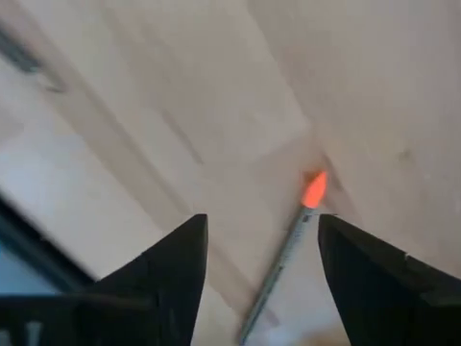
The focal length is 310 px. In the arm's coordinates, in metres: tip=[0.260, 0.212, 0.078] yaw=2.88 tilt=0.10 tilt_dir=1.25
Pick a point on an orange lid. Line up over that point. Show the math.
Orange lid: at (314, 191)
Going straight down, the gripper lands at: (256, 137)
Offset right in the picture ≈ 0.040 m
Offset up in the picture ≈ -0.038 m
Picture right, in the arm's axes = (cos(yaw), sin(yaw)) = (cos(2.88), sin(2.88)) = (-0.966, 0.259)
Picture up, in the arm's axes = (-sin(yaw), cos(yaw)) = (-0.259, -0.966)
Move = offset right · picture right + offset up · picture up = 0.040 · (-0.966, 0.259) + (-0.038) · (-0.259, -0.966) = (-0.029, 0.047) m
Goal = tip + move = (0.260, 0.212) + (-0.029, 0.047) = (0.231, 0.259) m
Distance to move = √((-0.029)² + 0.047²) = 0.055 m
Lined up before moving (within 0.02 m)? 0.055 ≥ 0.02, so no
